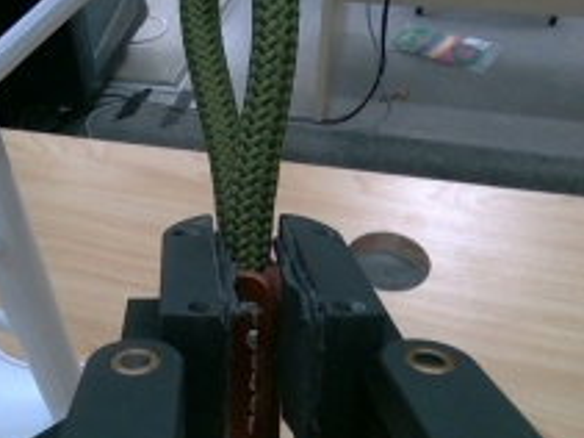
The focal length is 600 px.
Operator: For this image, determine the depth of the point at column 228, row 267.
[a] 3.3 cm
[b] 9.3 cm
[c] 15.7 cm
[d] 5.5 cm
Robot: [b] 9.3 cm
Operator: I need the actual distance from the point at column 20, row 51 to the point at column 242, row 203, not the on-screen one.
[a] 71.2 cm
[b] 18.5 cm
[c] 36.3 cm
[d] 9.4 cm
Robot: [d] 9.4 cm
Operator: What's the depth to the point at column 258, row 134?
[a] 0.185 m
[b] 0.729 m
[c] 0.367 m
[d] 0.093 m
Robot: [d] 0.093 m
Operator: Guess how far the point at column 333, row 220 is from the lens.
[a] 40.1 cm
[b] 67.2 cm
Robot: [a] 40.1 cm
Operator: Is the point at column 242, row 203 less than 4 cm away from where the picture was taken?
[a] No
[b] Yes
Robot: [a] No
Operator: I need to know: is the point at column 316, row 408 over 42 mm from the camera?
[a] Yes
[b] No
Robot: [a] Yes
